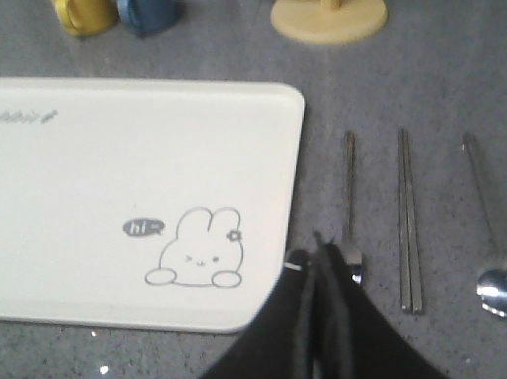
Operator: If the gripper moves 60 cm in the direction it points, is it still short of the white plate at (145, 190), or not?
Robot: no
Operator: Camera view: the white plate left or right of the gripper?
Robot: left
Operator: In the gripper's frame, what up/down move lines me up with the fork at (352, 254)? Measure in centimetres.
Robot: down by 11.7 cm
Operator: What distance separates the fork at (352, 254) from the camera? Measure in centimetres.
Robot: 34.3 cm
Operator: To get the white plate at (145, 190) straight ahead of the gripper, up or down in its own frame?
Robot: down
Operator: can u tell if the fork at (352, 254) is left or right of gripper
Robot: right
